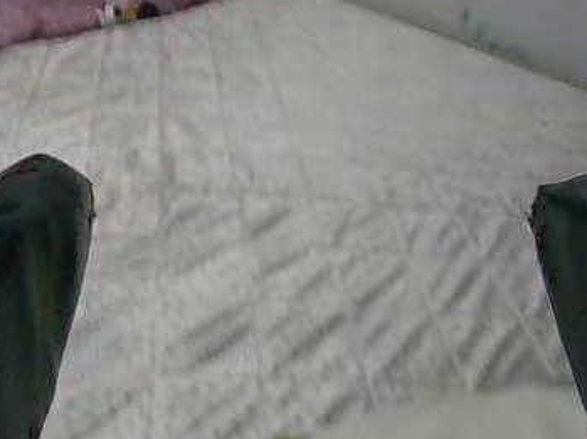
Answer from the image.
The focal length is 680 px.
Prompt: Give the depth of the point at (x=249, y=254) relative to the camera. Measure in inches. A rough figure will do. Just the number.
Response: 30

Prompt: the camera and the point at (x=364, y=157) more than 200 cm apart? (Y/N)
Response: N

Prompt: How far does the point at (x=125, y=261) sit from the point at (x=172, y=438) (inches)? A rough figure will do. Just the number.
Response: 9

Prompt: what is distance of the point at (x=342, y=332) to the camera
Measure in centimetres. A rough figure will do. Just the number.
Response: 68

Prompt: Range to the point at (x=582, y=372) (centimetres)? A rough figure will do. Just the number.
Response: 10

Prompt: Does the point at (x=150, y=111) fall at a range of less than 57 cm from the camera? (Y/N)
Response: N

